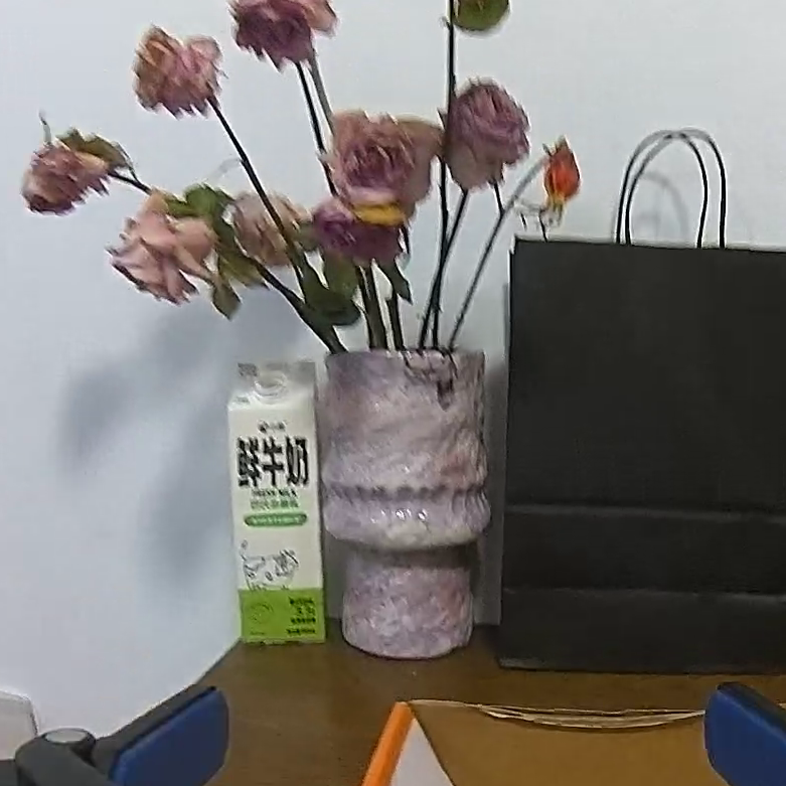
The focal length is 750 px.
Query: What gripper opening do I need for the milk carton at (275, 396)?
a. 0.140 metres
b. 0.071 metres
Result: b
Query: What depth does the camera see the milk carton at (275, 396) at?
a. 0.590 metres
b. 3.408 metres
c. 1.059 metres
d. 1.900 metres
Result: a
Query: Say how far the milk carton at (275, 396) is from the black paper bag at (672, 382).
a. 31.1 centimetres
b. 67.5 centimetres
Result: a
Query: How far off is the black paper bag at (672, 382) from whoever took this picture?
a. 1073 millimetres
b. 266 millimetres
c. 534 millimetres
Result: c
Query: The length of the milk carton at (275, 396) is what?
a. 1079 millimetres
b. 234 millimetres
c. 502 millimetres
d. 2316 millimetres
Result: b
